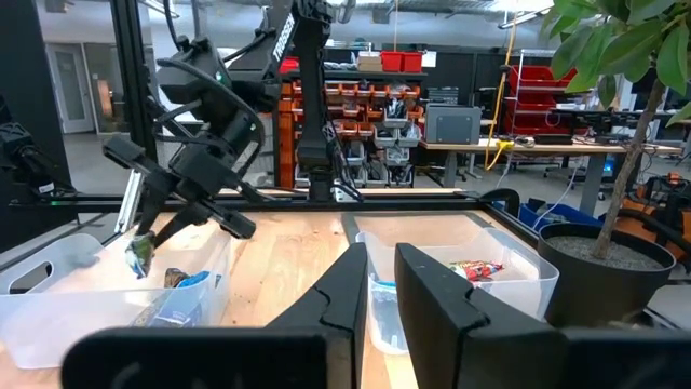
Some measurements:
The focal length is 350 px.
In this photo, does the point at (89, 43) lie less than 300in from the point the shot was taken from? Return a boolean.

true

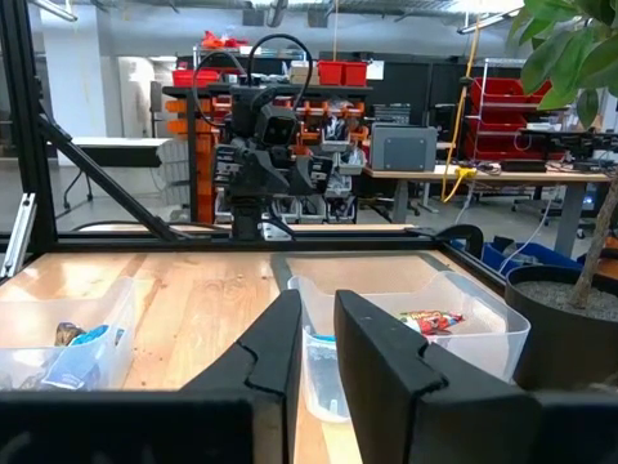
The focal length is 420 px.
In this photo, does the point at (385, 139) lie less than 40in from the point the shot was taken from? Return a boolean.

false

